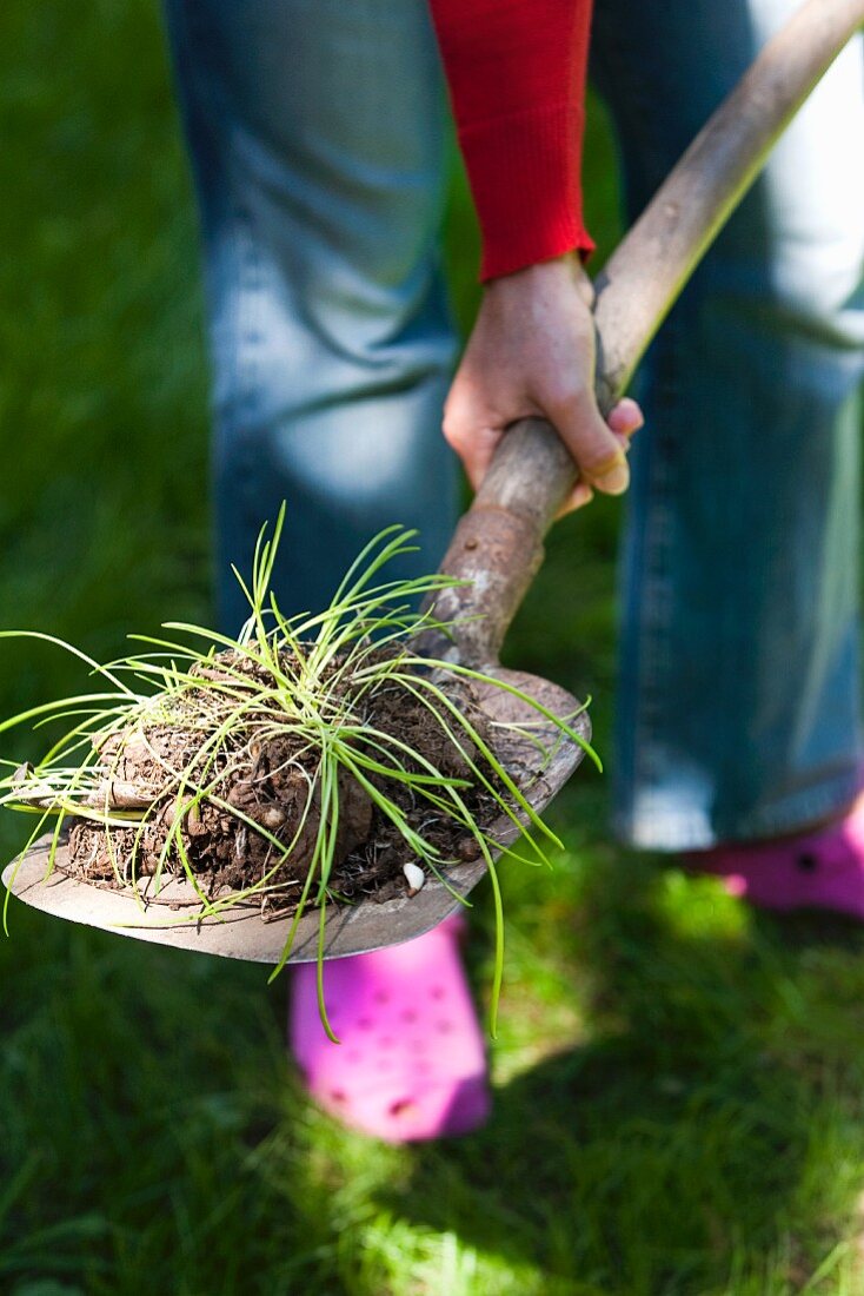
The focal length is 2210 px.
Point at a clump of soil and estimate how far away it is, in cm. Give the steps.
Location: (274, 793)
Opposite edges: (73, 825), (492, 778)
Size in the image = sqrt((492 - 73)^2 + (825 - 778)^2) = 422 px
Physical size: about 18.6 cm
Distance from the camera = focal length * physical size / size in the image = 2210 * 18.6 / 422 = 97.4 cm
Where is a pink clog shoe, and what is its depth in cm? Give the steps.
Location: (396, 1039)
Opposite edges: (351, 959), (447, 1136)
Size in the image = sqrt((447 - 351)^2 + (1136 - 959)^2) = 201 px
Physical size: about 12.1 cm
Distance from the camera = focal length * physical size / size in the image = 2210 * 12.1 / 201 = 133.0 cm
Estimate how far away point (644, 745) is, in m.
1.469
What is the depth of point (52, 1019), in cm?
136.2
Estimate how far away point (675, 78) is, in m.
1.266
